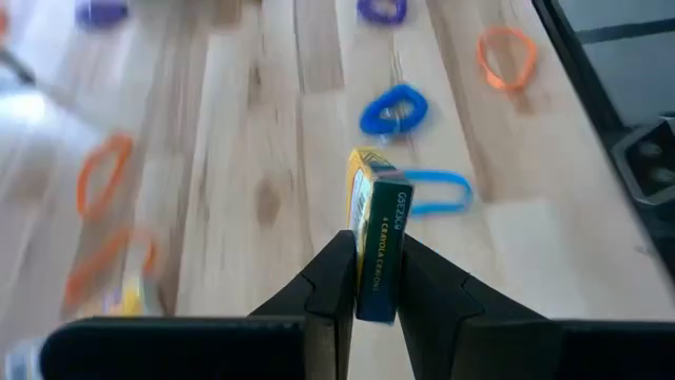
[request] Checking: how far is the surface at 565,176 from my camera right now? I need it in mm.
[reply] 242
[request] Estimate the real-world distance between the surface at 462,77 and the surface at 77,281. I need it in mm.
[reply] 344
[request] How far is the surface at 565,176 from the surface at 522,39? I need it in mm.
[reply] 137
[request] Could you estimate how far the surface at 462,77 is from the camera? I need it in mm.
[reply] 290
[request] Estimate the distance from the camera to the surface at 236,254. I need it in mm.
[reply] 246
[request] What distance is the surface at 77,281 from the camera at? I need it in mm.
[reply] 252
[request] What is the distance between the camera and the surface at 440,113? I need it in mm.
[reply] 277
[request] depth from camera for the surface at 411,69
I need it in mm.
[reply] 301
